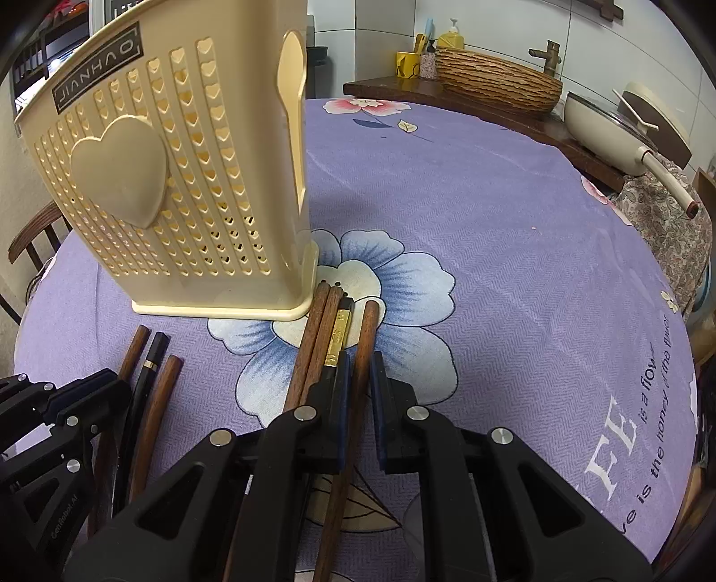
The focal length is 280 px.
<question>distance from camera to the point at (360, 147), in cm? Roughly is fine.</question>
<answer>I'd estimate 28 centimeters.</answer>
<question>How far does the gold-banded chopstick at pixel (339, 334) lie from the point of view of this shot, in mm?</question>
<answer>137 millimeters from the camera.</answer>
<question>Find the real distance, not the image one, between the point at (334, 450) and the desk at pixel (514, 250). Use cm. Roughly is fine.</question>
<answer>18 centimeters</answer>
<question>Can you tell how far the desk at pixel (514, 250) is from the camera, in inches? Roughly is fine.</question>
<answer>I'd say 7 inches.</answer>
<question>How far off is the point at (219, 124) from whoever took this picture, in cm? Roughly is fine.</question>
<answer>6 centimeters from the camera.</answer>
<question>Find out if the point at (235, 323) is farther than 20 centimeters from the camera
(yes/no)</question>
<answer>no</answer>
